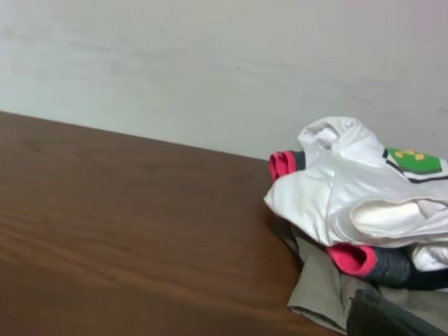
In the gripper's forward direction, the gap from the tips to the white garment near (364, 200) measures 0.218 m.
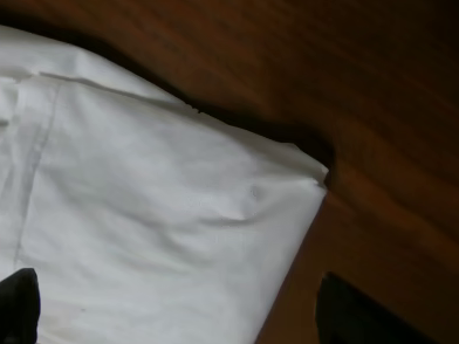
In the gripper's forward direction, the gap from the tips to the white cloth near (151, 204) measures 0.143 m.
